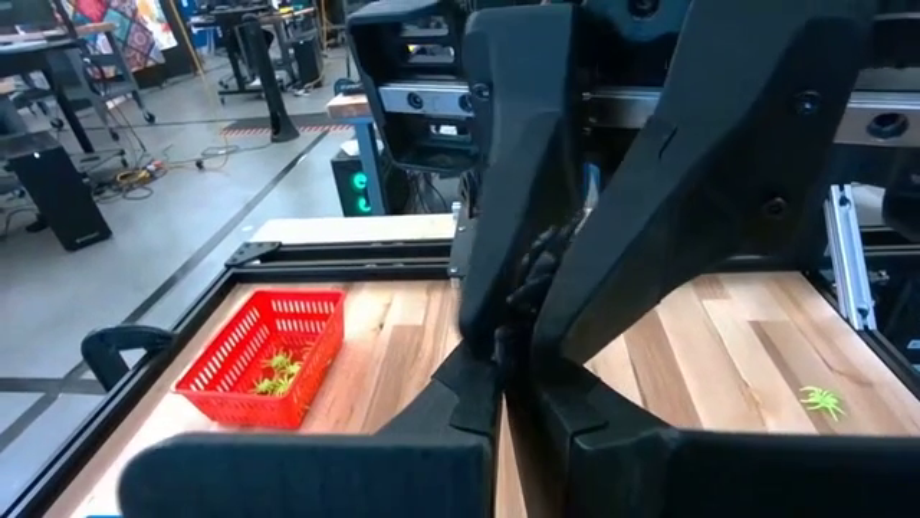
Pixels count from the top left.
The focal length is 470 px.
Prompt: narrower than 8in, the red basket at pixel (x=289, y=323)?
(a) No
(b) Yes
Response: b

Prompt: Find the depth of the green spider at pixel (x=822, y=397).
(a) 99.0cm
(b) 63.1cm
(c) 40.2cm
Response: c

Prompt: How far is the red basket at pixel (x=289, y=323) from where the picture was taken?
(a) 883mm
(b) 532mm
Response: b

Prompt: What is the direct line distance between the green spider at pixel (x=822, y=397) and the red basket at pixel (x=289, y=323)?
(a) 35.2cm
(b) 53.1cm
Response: b

